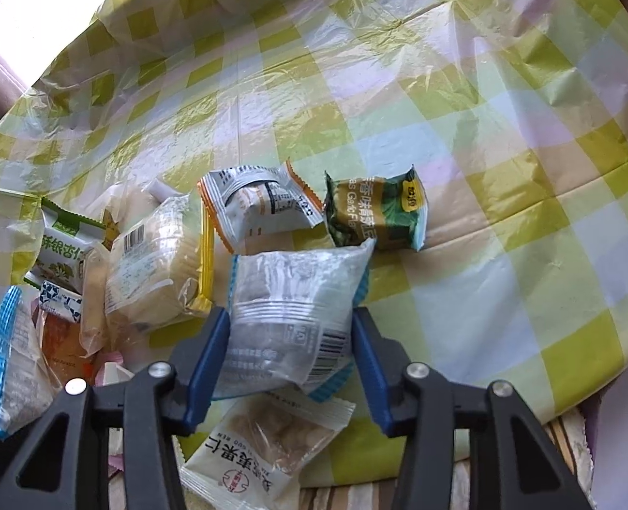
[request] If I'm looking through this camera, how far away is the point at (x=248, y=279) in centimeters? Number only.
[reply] 11.1
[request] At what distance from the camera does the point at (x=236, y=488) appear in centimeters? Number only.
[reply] 9.5
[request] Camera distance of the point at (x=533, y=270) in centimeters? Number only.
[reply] 12.7
